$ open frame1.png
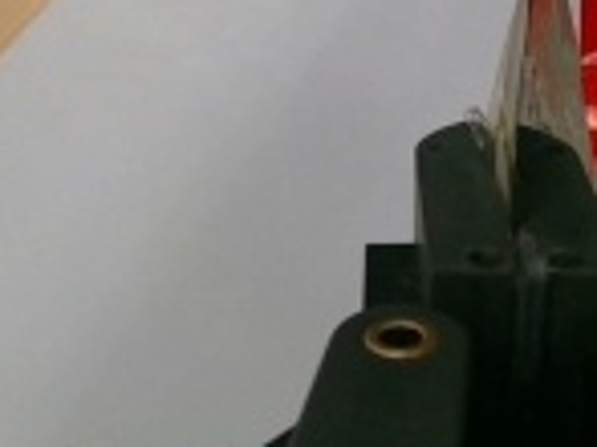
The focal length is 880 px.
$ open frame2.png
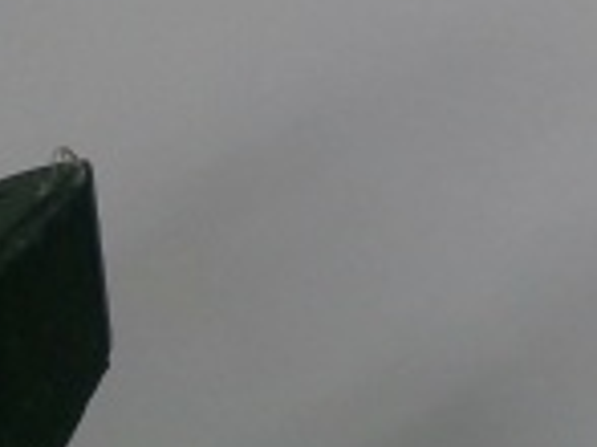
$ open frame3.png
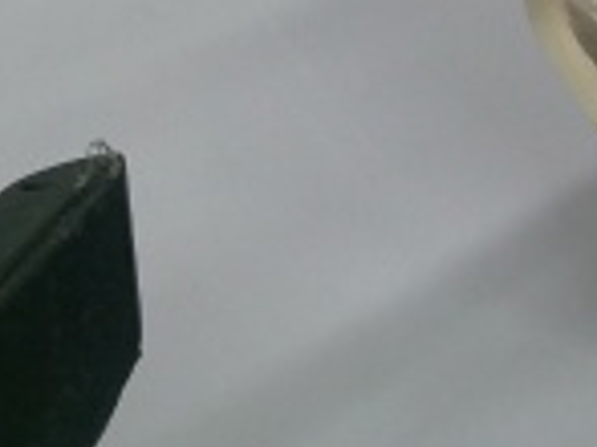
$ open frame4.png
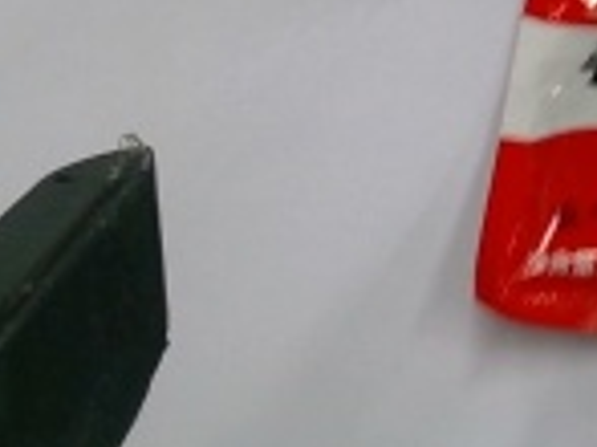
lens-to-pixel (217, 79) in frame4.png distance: 301 mm.
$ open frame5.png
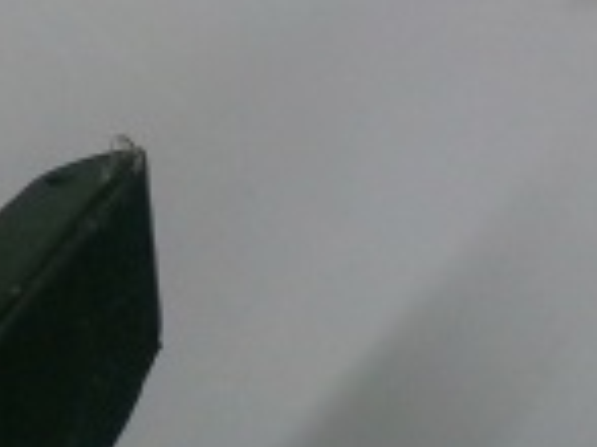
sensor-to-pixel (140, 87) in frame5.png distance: 192 mm.
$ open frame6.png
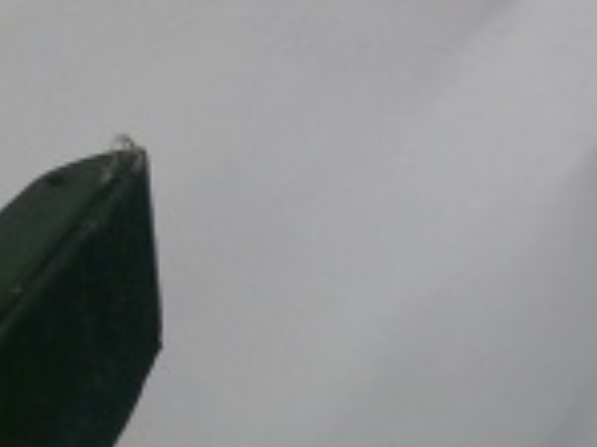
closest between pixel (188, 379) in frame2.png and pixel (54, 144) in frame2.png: Pixel (188, 379) in frame2.png.
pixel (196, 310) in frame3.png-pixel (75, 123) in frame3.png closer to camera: Pixel (196, 310) in frame3.png.
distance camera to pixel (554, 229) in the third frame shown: 216 mm.
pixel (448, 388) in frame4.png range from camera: 229 mm.
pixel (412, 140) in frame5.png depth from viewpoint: 178 mm.
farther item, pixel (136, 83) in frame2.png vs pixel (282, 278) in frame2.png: Pixel (136, 83) in frame2.png.
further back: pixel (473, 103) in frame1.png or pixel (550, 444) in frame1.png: Pixel (473, 103) in frame1.png.
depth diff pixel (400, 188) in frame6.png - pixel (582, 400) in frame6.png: 45 mm.
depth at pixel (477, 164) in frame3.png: 233 mm.
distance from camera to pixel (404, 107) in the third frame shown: 249 mm.
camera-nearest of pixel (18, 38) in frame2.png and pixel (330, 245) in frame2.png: Pixel (330, 245) in frame2.png.
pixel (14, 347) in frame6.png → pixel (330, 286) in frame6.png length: 161 mm.
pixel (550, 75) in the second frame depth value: 189 mm.
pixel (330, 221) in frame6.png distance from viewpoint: 244 mm.
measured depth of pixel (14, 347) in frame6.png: 73 mm.
